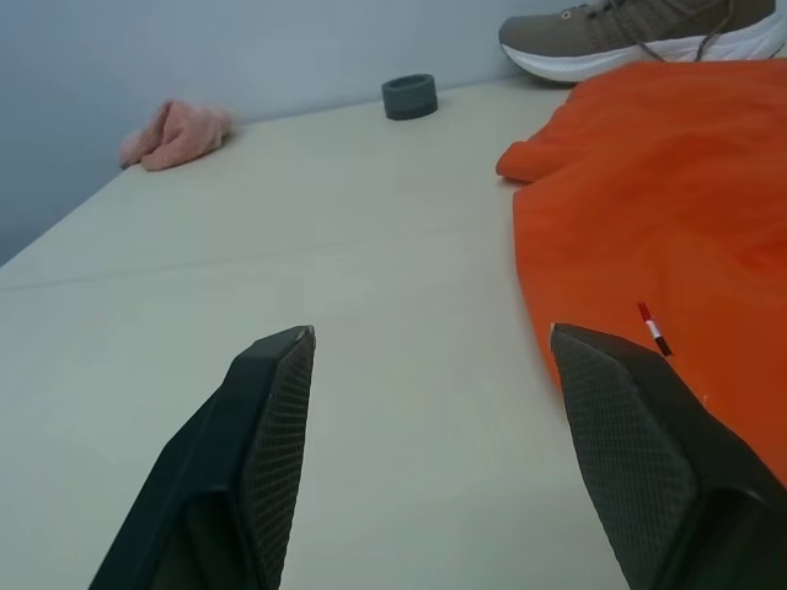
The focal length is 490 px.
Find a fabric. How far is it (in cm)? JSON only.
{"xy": [185, 132], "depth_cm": 58.4}
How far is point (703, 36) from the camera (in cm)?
46.9
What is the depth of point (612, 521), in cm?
7.6
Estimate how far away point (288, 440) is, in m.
0.079
